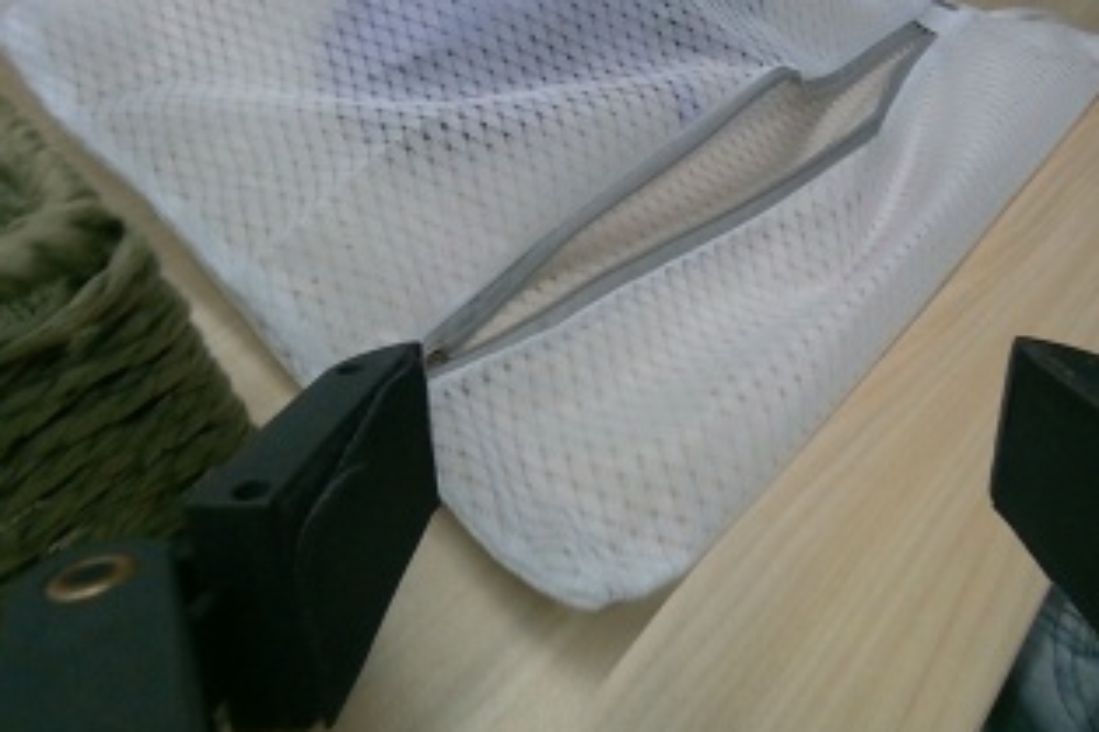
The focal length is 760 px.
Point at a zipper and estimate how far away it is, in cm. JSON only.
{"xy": [456, 344], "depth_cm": 22.4}
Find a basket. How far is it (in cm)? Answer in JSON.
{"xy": [71, 411], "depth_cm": 9.4}
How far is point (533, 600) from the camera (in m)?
0.18
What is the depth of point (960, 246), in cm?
27.7
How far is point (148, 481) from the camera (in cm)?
10.9
